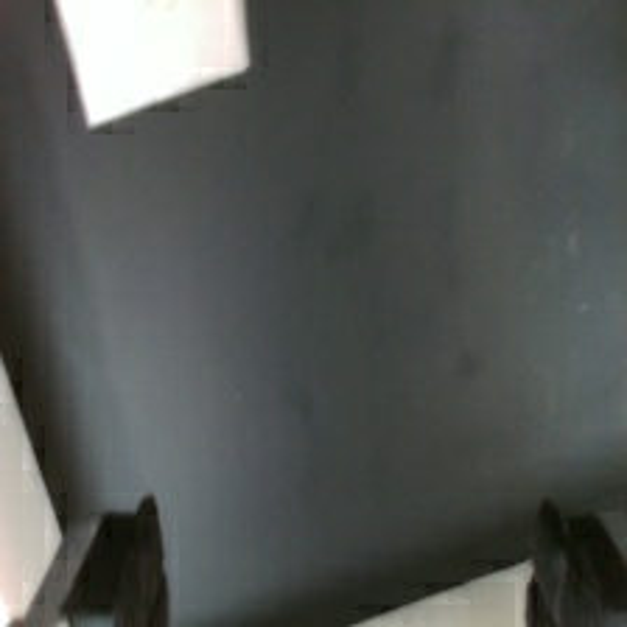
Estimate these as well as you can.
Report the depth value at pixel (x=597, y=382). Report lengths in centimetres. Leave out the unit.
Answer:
17.2
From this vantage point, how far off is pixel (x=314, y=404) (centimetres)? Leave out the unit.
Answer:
16.2
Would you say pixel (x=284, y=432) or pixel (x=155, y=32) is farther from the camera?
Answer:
pixel (x=284, y=432)
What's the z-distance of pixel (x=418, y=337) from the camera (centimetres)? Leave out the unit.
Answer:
15.9
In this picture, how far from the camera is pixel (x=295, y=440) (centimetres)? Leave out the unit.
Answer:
16.5
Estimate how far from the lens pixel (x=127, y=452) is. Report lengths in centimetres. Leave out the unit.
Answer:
15.8
